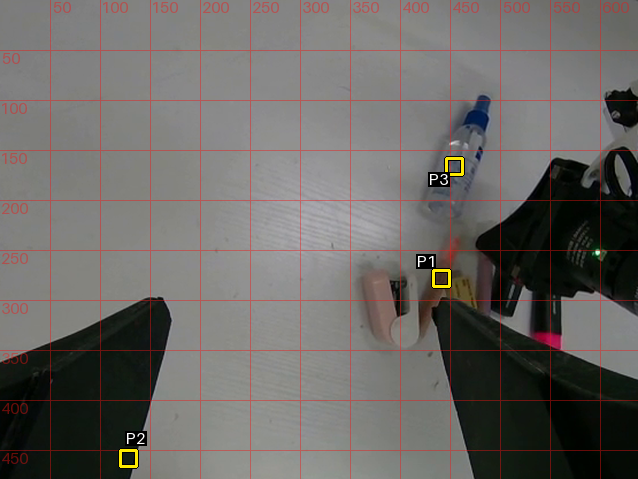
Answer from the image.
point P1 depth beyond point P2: 292 mm
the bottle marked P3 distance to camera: 410 mm
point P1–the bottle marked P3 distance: 102 mm
